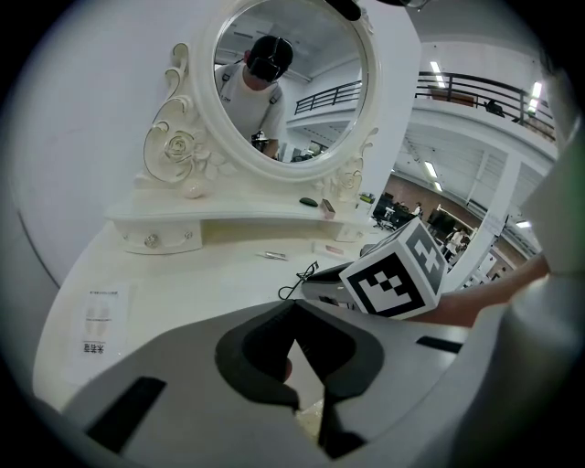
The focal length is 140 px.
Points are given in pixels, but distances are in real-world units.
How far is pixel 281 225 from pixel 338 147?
0.312 metres

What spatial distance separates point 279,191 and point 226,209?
17.8cm

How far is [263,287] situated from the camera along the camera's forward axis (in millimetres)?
228

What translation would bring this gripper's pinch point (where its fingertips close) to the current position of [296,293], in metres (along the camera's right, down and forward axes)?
(0.000, 0.054, 0.124)

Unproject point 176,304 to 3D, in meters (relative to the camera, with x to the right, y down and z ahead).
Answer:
(-0.163, 0.101, 0.149)

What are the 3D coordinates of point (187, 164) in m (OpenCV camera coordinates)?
(-0.226, -0.149, 0.240)

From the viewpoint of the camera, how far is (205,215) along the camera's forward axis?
0.212 meters

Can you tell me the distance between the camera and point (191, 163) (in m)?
0.243

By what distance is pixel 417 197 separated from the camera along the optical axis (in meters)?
3.536

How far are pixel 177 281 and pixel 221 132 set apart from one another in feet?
0.967

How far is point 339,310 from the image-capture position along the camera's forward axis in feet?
0.281

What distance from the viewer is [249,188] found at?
0.338 meters

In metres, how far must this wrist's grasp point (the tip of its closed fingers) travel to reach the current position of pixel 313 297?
0.111

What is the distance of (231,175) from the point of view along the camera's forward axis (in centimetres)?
30.4

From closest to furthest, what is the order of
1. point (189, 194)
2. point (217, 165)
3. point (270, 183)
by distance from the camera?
point (189, 194) < point (217, 165) < point (270, 183)

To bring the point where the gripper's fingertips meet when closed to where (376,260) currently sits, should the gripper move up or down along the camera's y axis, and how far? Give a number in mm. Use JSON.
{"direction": "up", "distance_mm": 32}

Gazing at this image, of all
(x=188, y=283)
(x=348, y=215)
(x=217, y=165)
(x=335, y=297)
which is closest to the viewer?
(x=335, y=297)

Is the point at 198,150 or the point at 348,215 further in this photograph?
the point at 348,215

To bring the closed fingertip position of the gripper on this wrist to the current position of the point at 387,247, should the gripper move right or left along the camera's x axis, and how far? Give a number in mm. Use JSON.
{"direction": "right", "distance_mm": 63}

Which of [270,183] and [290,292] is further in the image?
[270,183]

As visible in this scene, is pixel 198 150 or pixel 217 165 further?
pixel 217 165

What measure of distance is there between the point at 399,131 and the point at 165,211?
0.906m

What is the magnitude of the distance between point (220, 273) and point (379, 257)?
9.36 inches

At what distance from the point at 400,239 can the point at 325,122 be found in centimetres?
503.6

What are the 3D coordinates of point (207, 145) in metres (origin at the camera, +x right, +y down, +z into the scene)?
(-0.186, -0.191, 0.244)

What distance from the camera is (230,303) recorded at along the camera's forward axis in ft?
0.604

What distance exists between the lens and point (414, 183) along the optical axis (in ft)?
11.649
